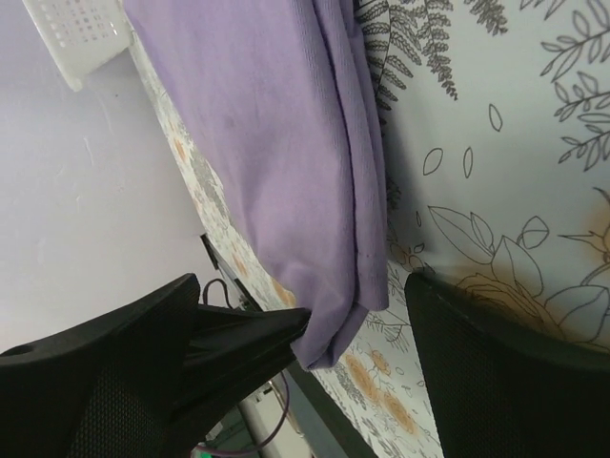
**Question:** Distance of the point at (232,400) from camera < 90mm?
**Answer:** no

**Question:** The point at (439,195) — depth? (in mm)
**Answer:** 114mm.

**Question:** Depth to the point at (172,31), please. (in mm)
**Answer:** Around 214mm.

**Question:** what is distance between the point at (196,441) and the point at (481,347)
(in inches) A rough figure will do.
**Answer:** About 4in apart.

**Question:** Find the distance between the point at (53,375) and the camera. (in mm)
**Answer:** That's 64mm.

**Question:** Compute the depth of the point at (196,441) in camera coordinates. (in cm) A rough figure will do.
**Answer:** Close to 14cm.

